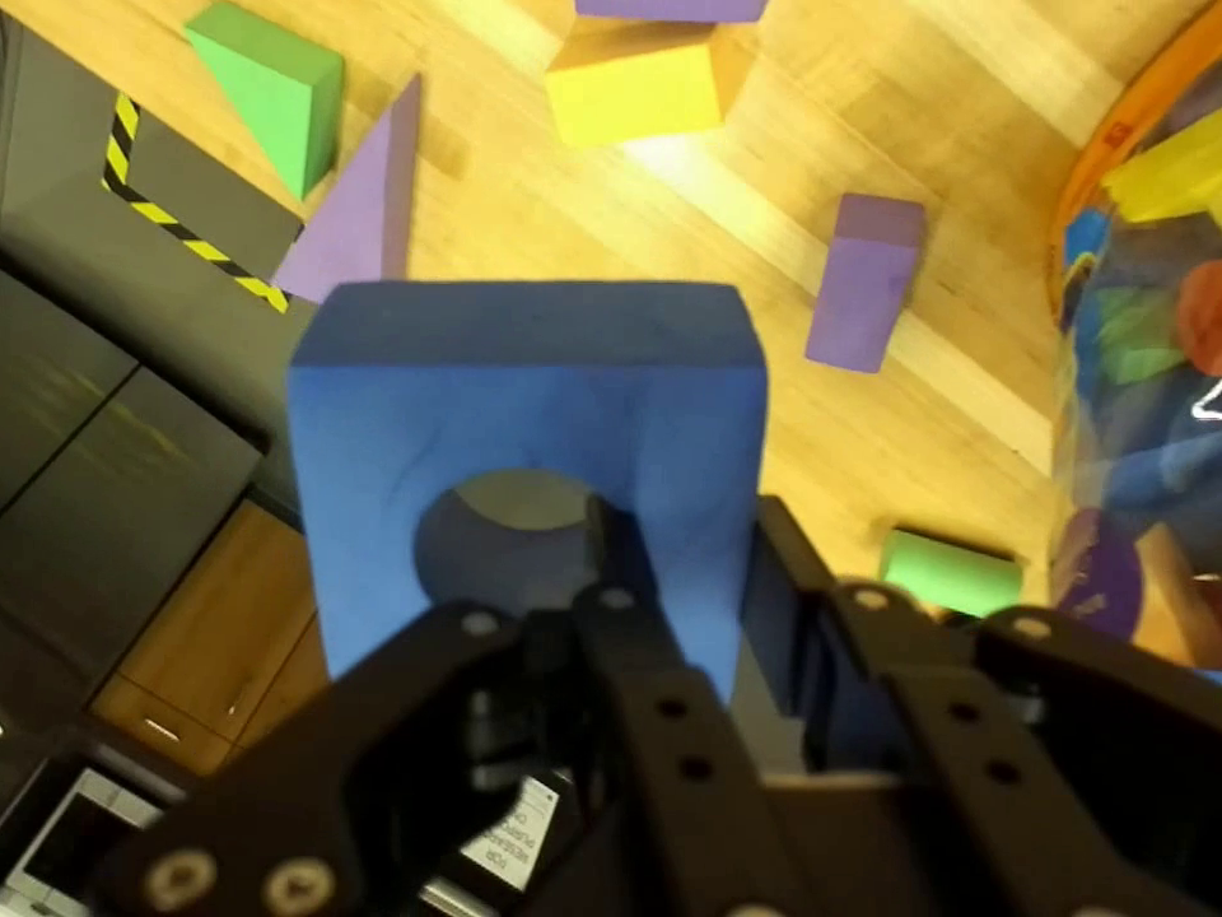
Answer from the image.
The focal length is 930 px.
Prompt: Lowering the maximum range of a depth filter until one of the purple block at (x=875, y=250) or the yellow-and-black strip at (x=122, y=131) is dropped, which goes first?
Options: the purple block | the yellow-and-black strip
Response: the yellow-and-black strip

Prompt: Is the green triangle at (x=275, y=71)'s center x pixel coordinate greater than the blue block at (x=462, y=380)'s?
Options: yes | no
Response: no

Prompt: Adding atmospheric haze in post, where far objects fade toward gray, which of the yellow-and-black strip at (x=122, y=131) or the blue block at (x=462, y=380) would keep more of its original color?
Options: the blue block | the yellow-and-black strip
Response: the blue block

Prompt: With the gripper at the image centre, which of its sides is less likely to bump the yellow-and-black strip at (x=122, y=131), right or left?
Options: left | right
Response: right

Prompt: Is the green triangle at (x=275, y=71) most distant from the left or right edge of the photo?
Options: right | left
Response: right

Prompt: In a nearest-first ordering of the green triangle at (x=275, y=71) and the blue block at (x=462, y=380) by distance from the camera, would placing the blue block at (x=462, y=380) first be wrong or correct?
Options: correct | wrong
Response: correct

